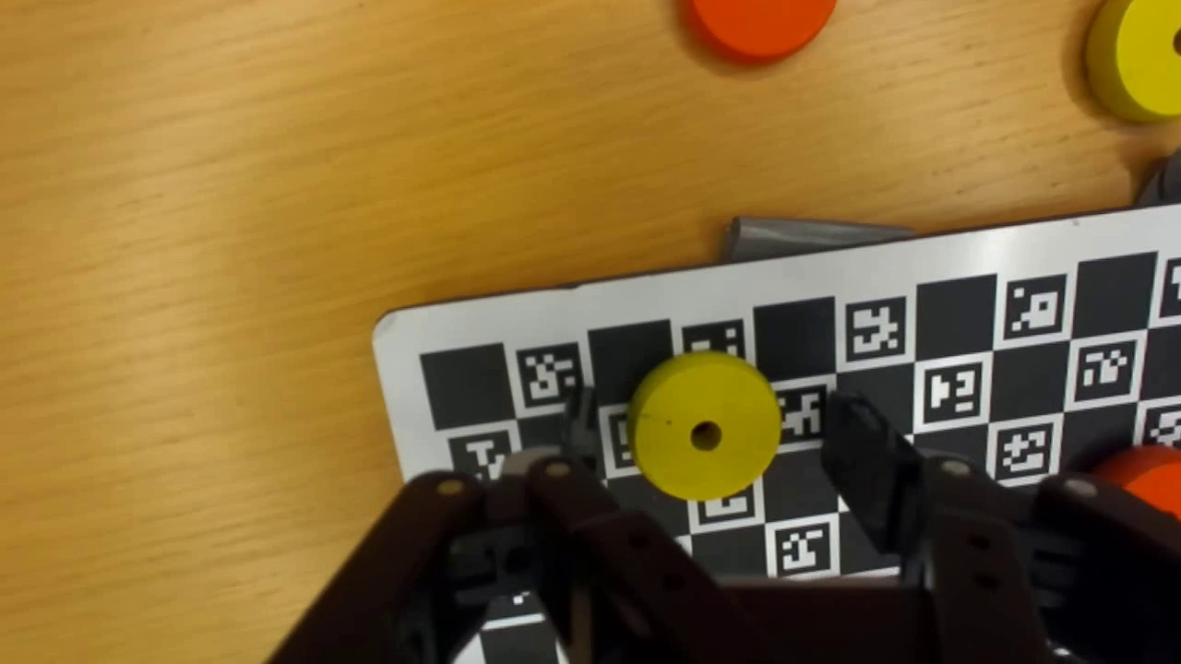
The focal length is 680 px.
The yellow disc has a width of 1.5 inches.
